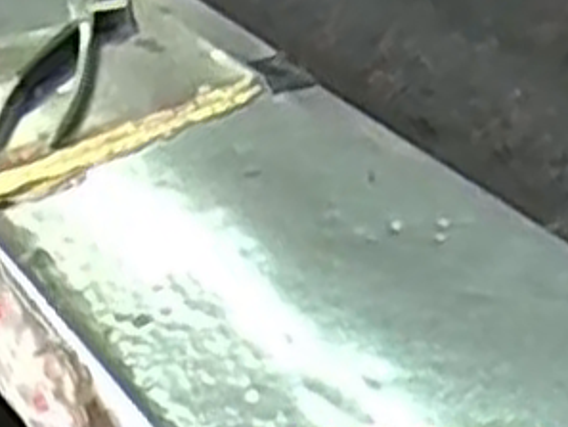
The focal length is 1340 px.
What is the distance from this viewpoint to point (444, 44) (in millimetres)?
915

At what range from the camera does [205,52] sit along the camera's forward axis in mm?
869

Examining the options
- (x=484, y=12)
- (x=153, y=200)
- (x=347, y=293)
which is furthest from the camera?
(x=484, y=12)

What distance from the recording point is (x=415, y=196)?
0.687 m

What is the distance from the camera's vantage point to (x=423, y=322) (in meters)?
0.604

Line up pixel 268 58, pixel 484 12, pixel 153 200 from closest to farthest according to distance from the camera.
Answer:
1. pixel 153 200
2. pixel 268 58
3. pixel 484 12

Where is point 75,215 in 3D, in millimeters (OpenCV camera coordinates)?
(-110, 1, 704)

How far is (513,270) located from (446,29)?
0.337 metres

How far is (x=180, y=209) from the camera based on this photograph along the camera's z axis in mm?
699

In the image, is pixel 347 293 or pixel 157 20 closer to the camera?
pixel 347 293

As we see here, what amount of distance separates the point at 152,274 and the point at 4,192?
12.2 cm

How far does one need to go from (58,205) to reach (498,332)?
251 mm

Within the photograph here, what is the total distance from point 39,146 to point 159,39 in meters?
0.152

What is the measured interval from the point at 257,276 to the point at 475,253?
0.104 m

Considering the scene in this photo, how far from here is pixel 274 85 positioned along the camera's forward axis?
0.792 meters

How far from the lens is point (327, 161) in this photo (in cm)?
72.1

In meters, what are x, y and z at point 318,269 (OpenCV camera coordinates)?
(0.016, 0.027, 0.646)

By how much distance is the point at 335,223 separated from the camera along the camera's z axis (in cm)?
67.4

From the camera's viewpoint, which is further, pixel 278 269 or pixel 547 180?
pixel 547 180

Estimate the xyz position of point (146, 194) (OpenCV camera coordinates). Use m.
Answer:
(-0.074, -0.010, 0.714)

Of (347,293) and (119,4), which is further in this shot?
(119,4)

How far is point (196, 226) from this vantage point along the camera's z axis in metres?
0.683

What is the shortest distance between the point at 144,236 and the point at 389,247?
12.3 centimetres
